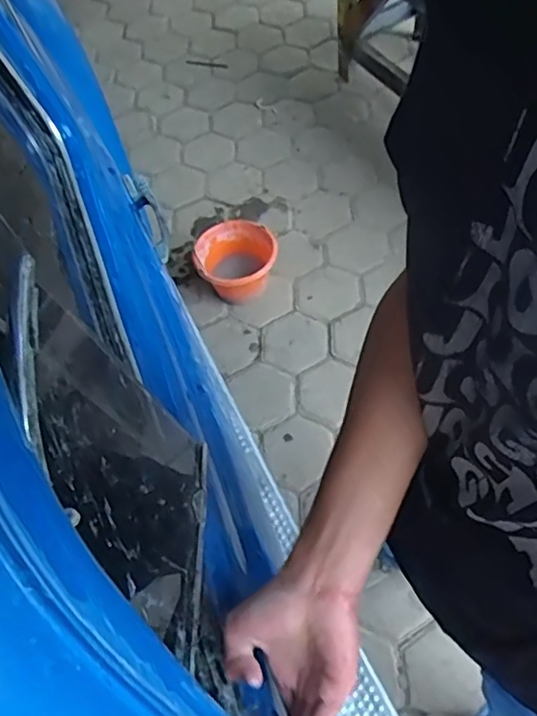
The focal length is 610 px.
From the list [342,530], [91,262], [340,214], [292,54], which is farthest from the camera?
[292,54]

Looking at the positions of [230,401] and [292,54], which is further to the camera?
[292,54]

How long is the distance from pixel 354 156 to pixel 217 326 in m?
0.79

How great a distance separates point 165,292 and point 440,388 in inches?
21.94

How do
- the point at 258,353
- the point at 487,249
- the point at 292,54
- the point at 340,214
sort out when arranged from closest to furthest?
1. the point at 487,249
2. the point at 258,353
3. the point at 340,214
4. the point at 292,54

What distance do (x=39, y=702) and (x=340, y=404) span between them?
1.42m

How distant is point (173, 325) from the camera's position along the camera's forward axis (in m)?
0.85

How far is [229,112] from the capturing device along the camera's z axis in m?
2.31

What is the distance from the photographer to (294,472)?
155.8cm

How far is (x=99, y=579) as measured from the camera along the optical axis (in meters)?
0.32

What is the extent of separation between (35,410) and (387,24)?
2.30 metres

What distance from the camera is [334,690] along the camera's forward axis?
41.7cm

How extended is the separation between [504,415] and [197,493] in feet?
0.98

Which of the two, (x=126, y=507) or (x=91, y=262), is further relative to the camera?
(x=91, y=262)

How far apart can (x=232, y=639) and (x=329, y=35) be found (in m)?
2.45

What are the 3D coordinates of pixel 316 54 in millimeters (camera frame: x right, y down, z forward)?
(186, -1165, 2391)

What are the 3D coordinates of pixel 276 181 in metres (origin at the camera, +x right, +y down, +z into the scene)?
(0.029, -0.607, 2.131)

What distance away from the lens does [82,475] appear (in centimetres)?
37.8

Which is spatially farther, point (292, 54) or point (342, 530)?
point (292, 54)

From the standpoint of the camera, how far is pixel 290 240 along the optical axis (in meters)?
1.95

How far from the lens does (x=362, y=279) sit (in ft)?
6.03

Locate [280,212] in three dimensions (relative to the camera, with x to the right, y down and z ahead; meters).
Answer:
(0.040, -0.476, 2.030)

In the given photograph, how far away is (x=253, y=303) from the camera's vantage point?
73.10 inches
